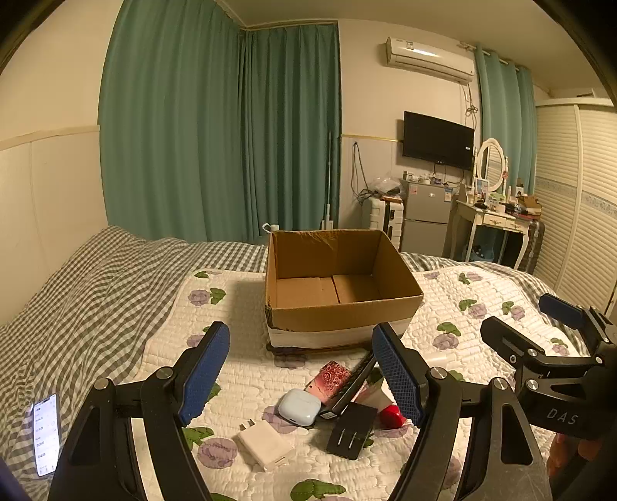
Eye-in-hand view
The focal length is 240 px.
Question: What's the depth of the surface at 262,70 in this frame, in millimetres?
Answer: 1704 millimetres

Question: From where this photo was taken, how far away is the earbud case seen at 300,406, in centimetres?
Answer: 25.2 centimetres

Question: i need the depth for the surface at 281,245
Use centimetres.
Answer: 42.5 centimetres

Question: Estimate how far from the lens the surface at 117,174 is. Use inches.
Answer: 30.2 inches

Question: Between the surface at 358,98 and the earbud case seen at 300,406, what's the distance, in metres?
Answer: 2.254 metres

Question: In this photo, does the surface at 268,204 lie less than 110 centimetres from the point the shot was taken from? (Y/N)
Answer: N

